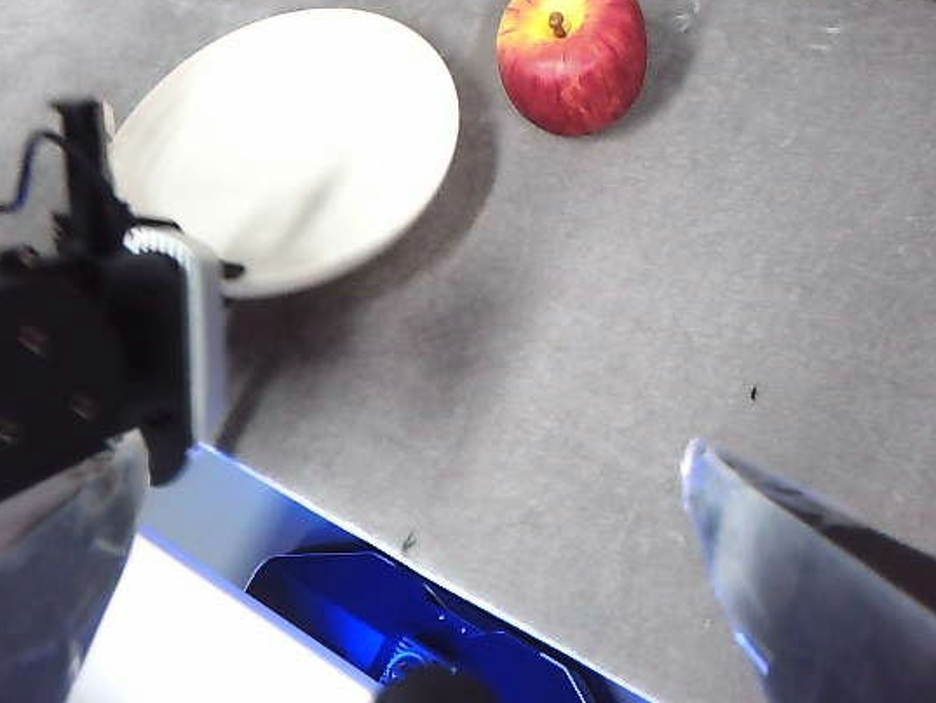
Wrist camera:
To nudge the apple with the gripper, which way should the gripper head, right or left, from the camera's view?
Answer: Right
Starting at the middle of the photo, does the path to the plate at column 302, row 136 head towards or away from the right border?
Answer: Away from
